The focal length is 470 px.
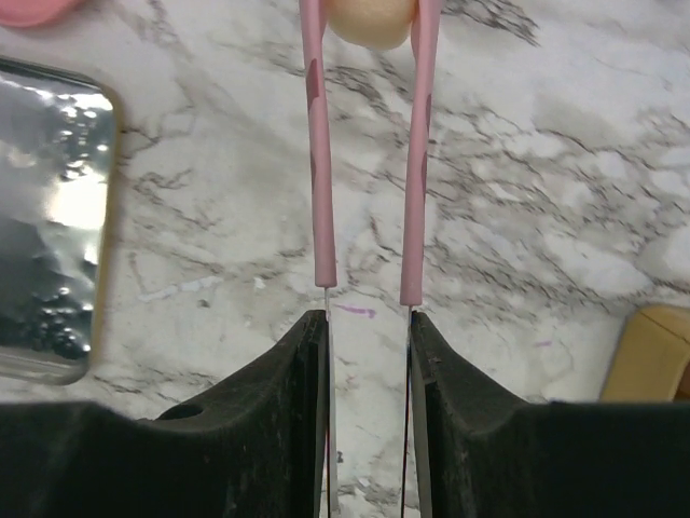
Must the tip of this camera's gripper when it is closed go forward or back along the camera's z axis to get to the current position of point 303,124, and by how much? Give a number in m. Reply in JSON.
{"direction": "forward", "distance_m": 0.118}

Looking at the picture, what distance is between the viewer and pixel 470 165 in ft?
0.877

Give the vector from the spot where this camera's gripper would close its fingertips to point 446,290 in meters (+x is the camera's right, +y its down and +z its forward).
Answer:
(0.055, 0.000, 0.137)

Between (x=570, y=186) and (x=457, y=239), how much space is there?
7.4 cm

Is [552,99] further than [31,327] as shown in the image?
No

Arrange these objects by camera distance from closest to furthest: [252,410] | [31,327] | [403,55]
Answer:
1. [252,410]
2. [403,55]
3. [31,327]

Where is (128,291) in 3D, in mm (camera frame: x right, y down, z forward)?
(-131, 20, 297)

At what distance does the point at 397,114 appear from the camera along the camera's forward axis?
0.862 feet

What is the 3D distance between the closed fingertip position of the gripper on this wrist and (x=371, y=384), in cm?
16.7

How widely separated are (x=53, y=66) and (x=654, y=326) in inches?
14.54

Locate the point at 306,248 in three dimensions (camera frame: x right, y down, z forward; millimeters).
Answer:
(-22, -6, 285)

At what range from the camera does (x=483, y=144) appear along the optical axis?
26.4 centimetres

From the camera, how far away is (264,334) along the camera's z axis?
11.79 inches

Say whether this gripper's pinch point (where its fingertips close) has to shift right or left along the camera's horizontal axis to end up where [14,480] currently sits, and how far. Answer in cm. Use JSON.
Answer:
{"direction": "left", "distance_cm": 3.0}

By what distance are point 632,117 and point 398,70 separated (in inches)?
5.42

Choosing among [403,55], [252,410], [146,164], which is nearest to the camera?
[252,410]

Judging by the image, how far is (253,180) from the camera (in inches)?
10.89

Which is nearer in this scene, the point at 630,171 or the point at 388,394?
the point at 630,171

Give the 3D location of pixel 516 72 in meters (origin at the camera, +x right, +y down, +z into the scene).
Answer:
(0.096, -0.104, 0.253)

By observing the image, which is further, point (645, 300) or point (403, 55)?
point (645, 300)

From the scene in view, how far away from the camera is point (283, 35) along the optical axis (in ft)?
0.842

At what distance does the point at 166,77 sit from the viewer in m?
0.266

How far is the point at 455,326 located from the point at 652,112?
0.560ft

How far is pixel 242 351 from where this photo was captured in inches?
11.93

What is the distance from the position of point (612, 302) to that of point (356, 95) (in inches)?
8.00

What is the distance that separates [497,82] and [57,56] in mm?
241

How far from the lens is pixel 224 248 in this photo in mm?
287
